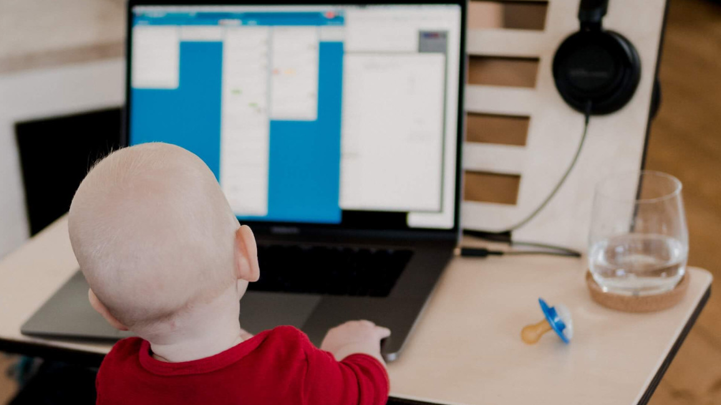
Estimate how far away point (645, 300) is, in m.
0.969
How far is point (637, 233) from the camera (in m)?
0.994
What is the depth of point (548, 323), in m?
0.918
